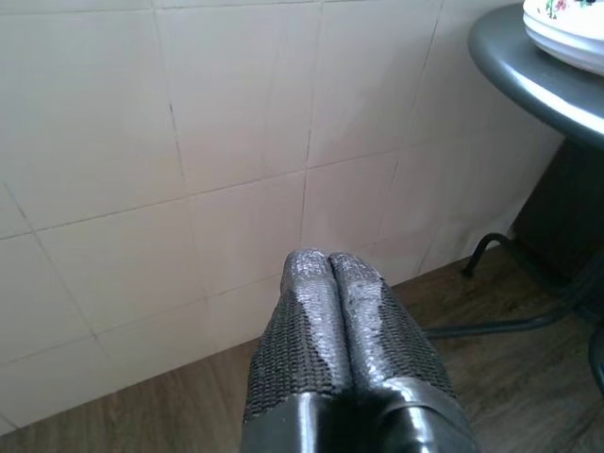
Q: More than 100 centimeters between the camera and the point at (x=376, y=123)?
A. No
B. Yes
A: A. No
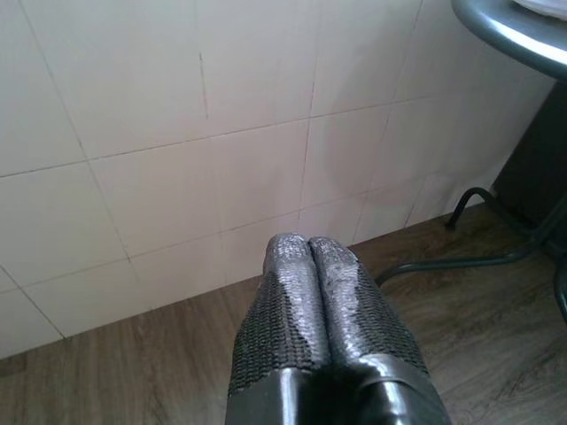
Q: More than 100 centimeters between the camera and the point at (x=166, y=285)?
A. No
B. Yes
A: A. No
